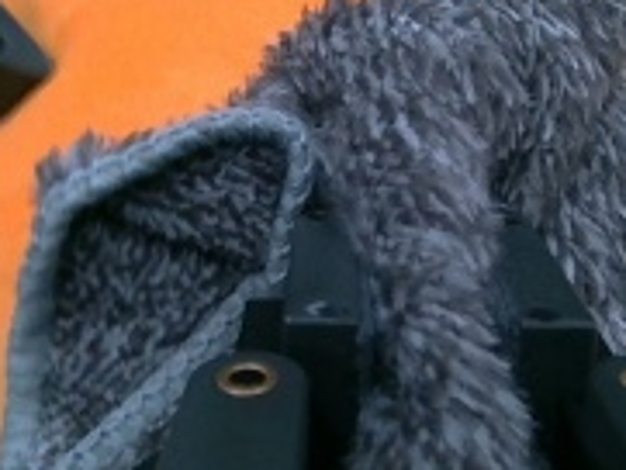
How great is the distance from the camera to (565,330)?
0.07 metres

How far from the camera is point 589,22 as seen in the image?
0.320ft

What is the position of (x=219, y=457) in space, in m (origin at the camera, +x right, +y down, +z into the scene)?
(-0.007, 0.018, 0.060)

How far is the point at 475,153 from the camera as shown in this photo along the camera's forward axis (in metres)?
0.09

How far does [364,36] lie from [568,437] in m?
0.05

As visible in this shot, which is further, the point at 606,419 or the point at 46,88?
the point at 46,88

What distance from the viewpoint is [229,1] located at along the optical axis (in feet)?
0.41

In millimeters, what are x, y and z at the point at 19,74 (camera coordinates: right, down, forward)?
(-50, -28, 129)

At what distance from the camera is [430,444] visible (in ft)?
0.23

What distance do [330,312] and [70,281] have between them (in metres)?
0.04

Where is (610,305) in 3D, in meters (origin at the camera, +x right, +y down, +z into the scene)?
(0.041, 0.010, 0.102)

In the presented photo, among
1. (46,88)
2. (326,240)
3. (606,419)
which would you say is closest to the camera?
(606,419)

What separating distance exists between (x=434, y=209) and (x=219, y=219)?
2.9 cm

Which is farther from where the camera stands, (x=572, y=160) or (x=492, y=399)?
(x=572, y=160)

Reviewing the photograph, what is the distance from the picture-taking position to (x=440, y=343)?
2.93 inches

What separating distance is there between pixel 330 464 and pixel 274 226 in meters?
0.03

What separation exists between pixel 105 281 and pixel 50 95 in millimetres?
45

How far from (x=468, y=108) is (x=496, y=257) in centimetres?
1.9

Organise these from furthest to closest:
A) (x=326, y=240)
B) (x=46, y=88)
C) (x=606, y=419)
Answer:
(x=46, y=88) → (x=326, y=240) → (x=606, y=419)

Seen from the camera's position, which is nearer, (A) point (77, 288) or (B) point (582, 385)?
(B) point (582, 385)

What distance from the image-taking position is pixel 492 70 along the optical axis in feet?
0.31

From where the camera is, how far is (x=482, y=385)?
7.3 centimetres

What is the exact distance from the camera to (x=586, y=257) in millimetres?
103
